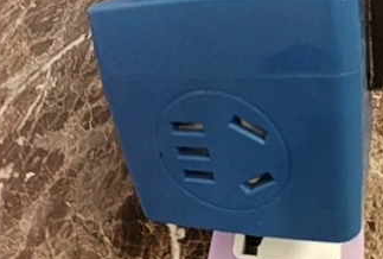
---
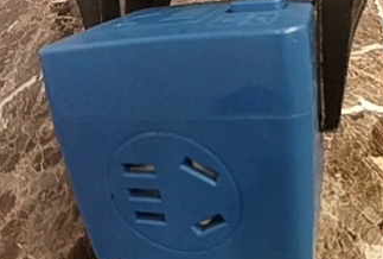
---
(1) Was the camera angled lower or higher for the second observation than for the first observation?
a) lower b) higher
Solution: b
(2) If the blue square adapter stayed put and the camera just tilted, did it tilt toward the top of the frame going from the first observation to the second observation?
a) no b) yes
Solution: b
